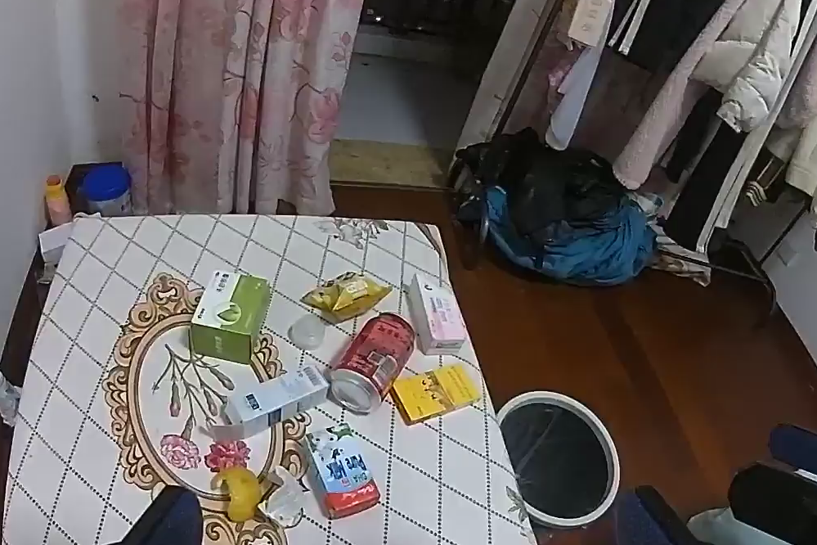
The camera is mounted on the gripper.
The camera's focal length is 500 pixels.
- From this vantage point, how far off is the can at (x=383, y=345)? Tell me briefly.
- The estimated depth of the can at (x=383, y=345) from the camera is 53.9 centimeters.
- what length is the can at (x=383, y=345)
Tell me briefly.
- The physical length of the can at (x=383, y=345) comes to roughly 11.8 centimeters.
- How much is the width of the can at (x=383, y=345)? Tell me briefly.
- The can at (x=383, y=345) is roughly 6.1 centimeters across.
